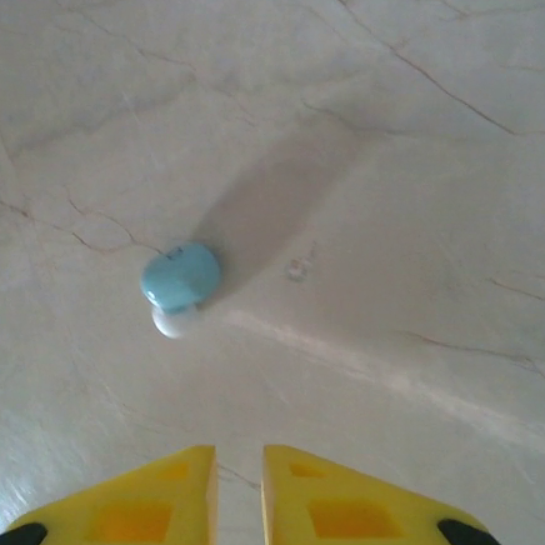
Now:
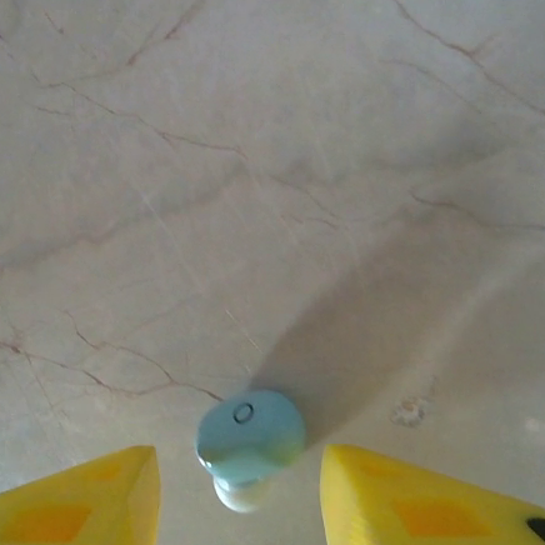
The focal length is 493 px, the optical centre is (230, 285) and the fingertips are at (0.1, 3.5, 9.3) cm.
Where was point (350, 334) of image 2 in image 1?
[258, 207]
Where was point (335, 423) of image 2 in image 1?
[244, 278]
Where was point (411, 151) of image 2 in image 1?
[304, 71]
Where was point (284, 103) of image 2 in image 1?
[223, 31]
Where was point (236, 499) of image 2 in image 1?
[166, 326]
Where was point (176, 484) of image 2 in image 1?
[131, 325]
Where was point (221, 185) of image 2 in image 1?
[178, 90]
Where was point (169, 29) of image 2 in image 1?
out of view
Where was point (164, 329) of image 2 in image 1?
[131, 200]
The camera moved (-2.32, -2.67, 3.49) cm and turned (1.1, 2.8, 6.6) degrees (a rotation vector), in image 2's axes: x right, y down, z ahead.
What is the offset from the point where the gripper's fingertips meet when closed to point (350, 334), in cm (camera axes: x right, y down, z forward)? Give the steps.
Same point in image 1: (258, 207)
Lens distortion: small
Corrected for the turn = (258, 207) rotated by (-1.1, -2.8, -6.6) degrees = (225, 215)
Disparity in x = 225 - 350 = -125 px
Pixels from centre = 225 - 230 = -5 px
Depth = (focal length × move right - pixels from centre × move ahead) / disparity = (493 × (-2.32) - (-5) × 3.49) / (-125) = (-1143.76 - (-17.45)) / (-125) = -1126.31 / (-125) = 9.0 cm
Right of the camera = (x - centre x) × depth / focal length = (350 - 230) × 9.0 / 493 = 2.2 cm
Down from the camera = (y - centre y) × depth / focal length = (334 - 285) × 9.0 / 493 = 0.9 cm
Offset = (right, down, depth) - fingertips = (2.2, 0.9, 9.0) - (0.1, 3.5, 9.3) = (2.1, -2.6, -0.3) cm
Is that point where the fingertips would close? no
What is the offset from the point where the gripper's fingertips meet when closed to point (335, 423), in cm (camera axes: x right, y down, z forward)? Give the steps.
Same point in image 1: (244, 278)
Lens distortion: small
Corrected for the turn = (244, 278) rotated by (-1.1, -2.8, -6.6) degrees = (220, 287)
Disparity in y = 287 - 423 = -136 px
Pixels from centre = 287 - 285 = 2 px
Depth = (focal length × move down - pixels from centre × move ahead) / disparity = (493 × (-2.67) - 2 × 3.49) / (-136) = (-1316.31 - 6.98) / (-136) = -1323.29 / (-136) = 9.7 cm
Right of the camera = (x - centre x) × depth / focal length = (335 - 230) × 9.7 / 493 = 2.1 cm
Down from the camera = (y - centre y) × depth / focal length = (423 - 285) × 9.7 / 493 = 2.7 cm
Offset = (right, down, depth) - fingertips = (2.1, 2.7, 9.7) - (0.1, 3.5, 9.3) = (2.0, -0.8, 0.4) cm
Is that point where the fingertips would close? maybe
